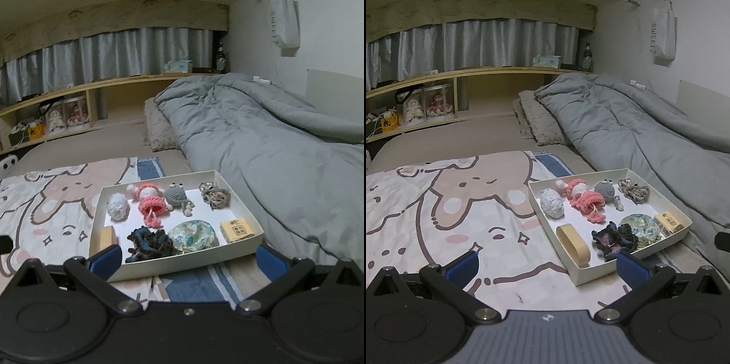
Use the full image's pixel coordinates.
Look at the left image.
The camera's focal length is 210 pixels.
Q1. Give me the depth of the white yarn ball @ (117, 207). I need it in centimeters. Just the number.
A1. 46.4

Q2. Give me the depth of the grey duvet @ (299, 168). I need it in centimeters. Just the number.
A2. 38.7

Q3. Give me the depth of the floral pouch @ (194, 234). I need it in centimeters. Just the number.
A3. 38.4

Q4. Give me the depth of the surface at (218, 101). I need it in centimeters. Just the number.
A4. 86.9

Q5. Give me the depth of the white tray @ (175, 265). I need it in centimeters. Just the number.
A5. 32.7

